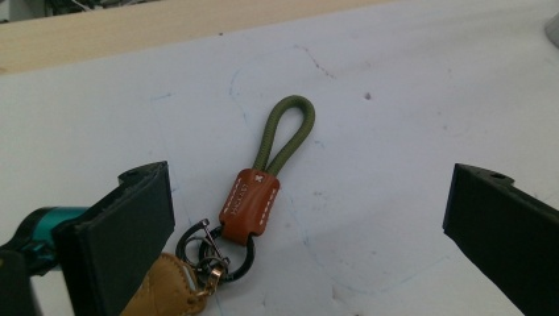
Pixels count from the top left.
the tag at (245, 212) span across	2.2 cm
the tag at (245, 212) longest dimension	3.8 cm
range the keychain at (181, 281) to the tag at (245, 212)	4.2 cm
